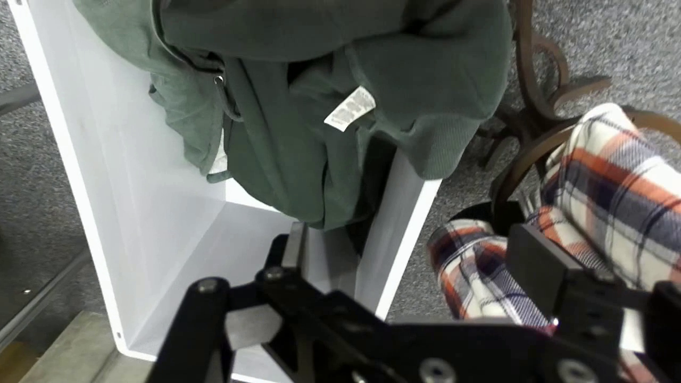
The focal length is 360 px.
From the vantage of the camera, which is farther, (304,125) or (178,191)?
(178,191)

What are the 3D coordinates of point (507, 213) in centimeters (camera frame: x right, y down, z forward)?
(25.5, 3.3, 53.8)

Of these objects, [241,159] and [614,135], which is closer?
[614,135]

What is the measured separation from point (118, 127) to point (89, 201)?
95 mm

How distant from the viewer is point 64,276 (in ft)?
4.339

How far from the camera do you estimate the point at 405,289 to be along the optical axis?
1.484 meters

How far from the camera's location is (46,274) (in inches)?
68.41

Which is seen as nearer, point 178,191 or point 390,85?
point 390,85

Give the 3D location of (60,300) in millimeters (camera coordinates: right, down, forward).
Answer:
(-1393, 558, 1850)

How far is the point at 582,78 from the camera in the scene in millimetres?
963

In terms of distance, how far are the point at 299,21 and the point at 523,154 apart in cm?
37.6

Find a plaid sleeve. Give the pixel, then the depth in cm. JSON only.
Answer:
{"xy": [478, 265], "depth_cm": 37.9}

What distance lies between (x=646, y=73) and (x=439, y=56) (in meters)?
1.006

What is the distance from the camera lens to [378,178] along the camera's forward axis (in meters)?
0.617

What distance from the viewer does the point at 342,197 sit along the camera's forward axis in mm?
627

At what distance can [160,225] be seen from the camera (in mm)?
615

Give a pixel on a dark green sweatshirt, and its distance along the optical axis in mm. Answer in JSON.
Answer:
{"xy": [298, 138], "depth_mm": 560}

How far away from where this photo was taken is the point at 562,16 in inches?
35.10

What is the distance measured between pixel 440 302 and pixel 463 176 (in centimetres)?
60.9
